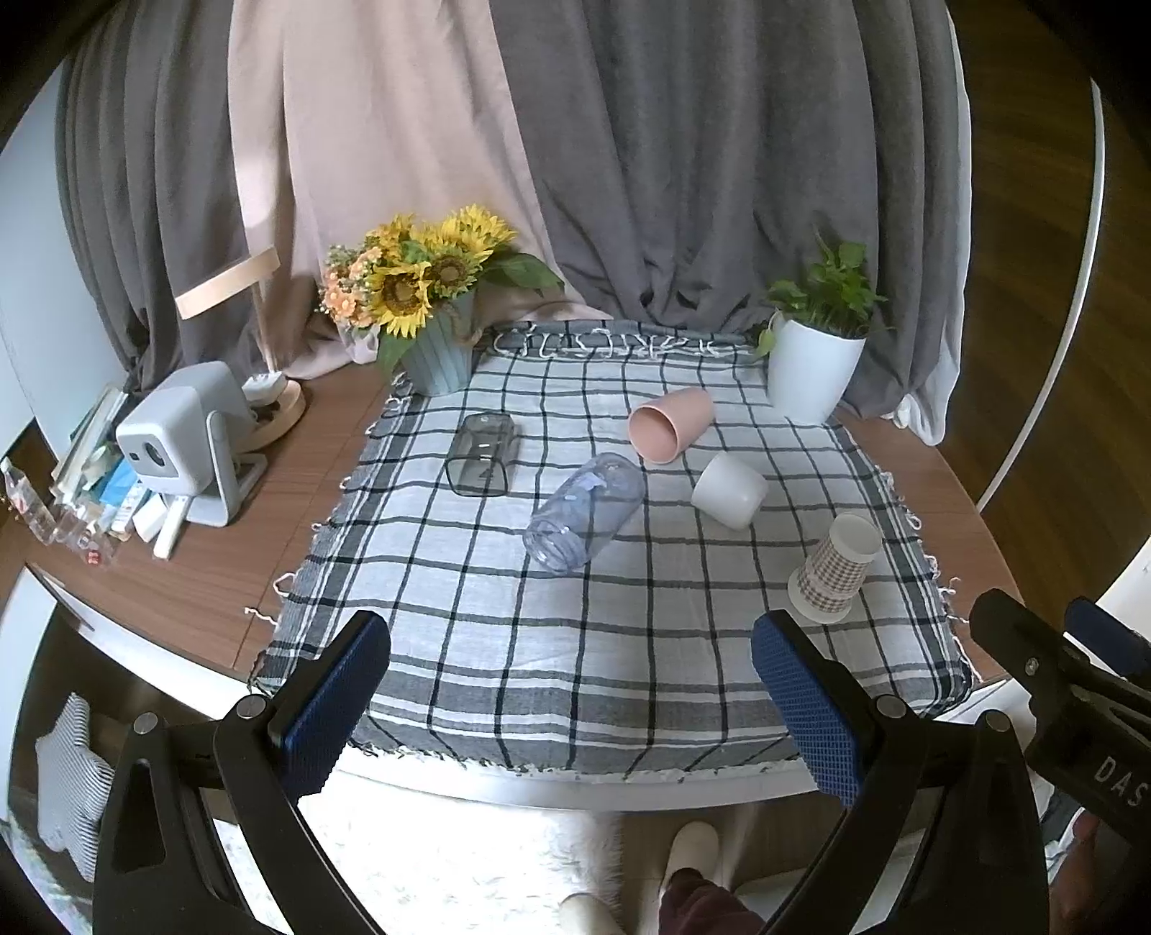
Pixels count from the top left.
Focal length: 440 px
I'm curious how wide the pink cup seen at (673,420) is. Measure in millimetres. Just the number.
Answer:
64
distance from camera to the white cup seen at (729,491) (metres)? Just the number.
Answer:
0.418
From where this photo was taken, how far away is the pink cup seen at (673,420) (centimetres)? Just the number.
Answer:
48.0
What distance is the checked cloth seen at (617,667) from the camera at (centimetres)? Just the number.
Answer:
34.5
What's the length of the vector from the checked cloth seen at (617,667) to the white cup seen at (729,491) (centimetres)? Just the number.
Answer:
20.0
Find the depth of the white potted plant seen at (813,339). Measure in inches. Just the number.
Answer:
19.2
